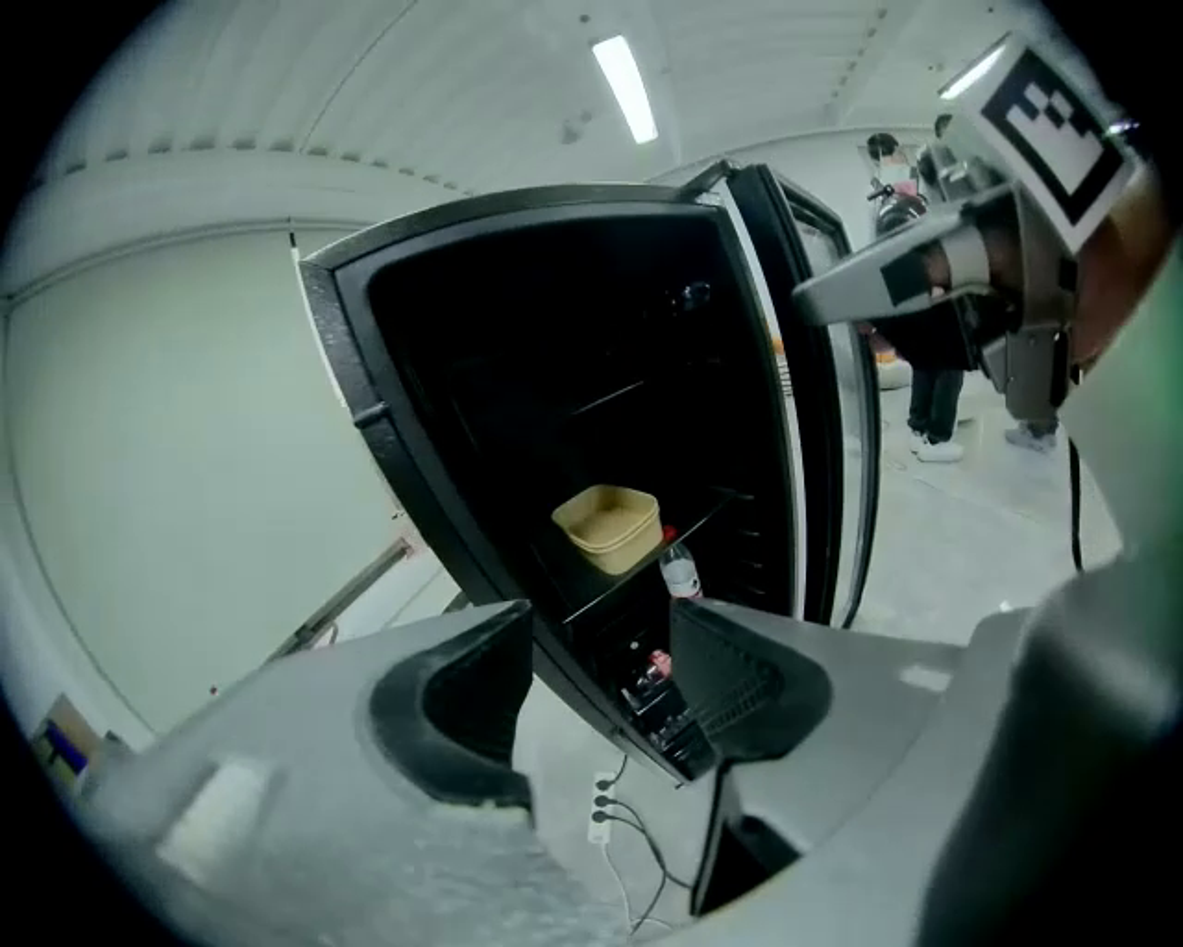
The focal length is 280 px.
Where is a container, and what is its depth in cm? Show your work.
Position in the image: (607, 528)
Endpoints: (579, 551), (648, 494)
Span in pixels = sqrt((648 - 579)^2 + (551 - 494)^2) = 89 px
Actual span ≈ 13.0 cm
Depth = focal length * actual span / span in pixels = 280 * 13.0 / 89 = 40.9 cm
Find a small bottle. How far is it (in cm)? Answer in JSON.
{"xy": [681, 568], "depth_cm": 48.6}
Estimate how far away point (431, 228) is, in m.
0.124
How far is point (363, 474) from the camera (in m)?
1.326
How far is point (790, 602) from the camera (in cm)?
39.6
